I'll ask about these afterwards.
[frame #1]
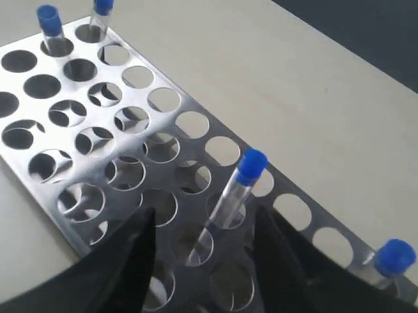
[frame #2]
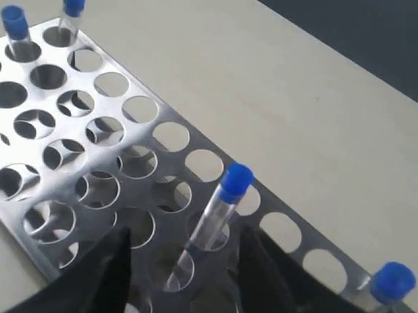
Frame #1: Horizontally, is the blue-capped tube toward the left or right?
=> right
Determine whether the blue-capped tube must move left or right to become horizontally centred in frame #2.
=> left
